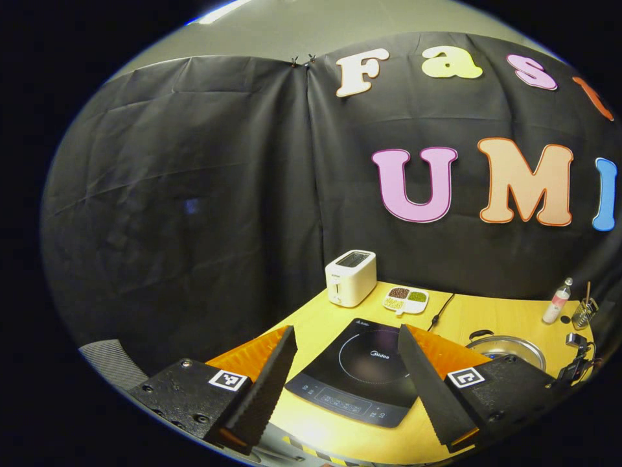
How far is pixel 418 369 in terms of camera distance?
0.271 feet

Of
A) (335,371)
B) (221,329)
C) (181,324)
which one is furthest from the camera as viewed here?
(221,329)

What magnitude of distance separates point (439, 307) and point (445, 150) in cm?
59.7

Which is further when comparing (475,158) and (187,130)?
(187,130)

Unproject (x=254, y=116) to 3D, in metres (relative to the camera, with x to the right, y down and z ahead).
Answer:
(-0.253, -0.541, 0.708)

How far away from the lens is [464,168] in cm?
47.6

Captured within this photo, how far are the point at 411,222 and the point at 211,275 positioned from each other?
739 millimetres

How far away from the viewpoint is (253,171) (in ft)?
2.394

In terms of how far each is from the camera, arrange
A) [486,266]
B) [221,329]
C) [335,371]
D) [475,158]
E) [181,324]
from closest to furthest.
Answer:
[335,371]
[475,158]
[486,266]
[181,324]
[221,329]

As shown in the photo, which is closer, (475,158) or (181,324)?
(475,158)

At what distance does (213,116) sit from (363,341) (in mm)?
967

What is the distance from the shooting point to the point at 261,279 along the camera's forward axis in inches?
30.51

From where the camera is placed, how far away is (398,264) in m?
0.744

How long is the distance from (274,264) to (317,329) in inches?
14.09

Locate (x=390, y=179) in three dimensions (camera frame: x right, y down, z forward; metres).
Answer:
(0.276, -0.222, 0.673)

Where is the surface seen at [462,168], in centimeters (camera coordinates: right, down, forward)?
(45.2, -23.3, 48.0)

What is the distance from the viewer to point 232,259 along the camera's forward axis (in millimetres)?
706

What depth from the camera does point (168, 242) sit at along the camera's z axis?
56.3cm

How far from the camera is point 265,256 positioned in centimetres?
78.9

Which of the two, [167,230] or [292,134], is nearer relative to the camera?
[167,230]

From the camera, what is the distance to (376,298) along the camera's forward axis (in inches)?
27.25

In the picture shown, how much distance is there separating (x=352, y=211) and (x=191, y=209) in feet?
2.001

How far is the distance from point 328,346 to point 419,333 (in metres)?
0.470
